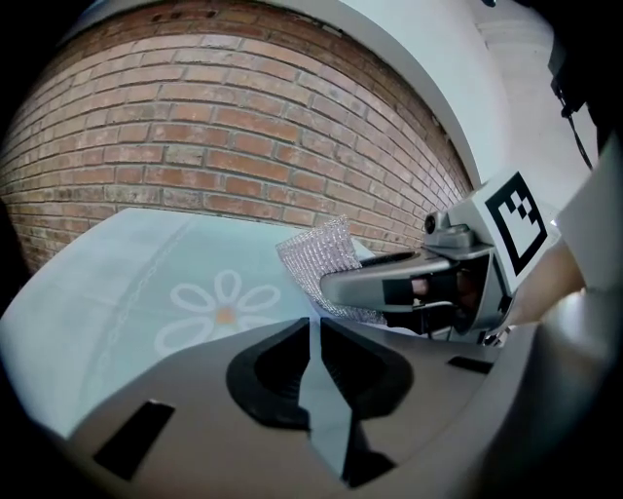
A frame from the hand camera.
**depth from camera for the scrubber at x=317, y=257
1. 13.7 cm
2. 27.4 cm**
1

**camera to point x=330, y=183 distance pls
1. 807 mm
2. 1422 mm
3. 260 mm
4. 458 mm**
4

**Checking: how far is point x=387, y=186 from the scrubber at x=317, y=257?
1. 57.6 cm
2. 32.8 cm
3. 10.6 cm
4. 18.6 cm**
1

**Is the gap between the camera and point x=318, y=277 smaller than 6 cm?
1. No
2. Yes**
1

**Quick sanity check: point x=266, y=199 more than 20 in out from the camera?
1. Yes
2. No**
2

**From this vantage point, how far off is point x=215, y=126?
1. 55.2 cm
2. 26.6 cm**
2

